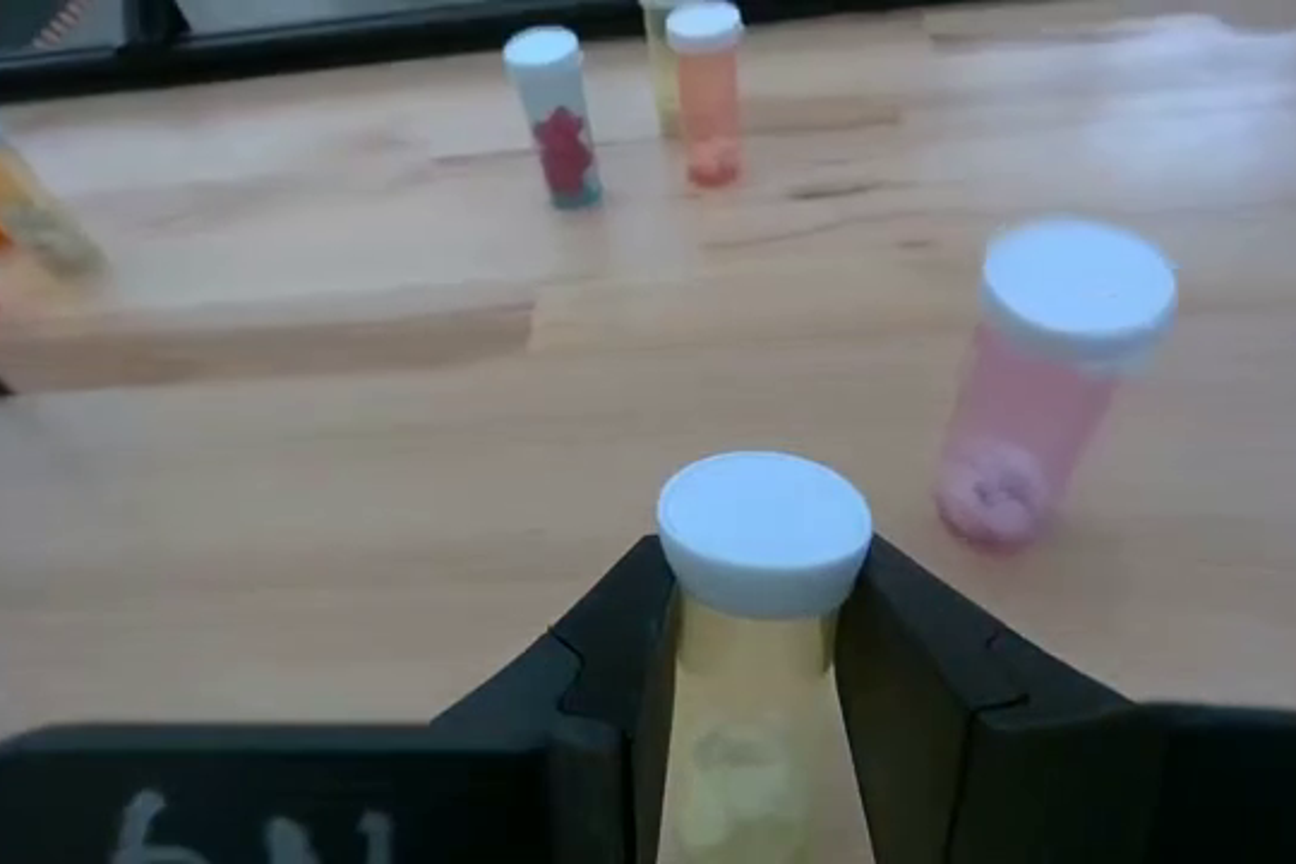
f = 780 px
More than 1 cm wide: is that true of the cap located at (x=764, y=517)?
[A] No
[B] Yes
[B]
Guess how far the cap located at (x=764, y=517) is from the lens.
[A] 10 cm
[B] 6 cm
[A]
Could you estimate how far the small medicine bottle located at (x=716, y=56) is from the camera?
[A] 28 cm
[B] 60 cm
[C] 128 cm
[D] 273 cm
[A]
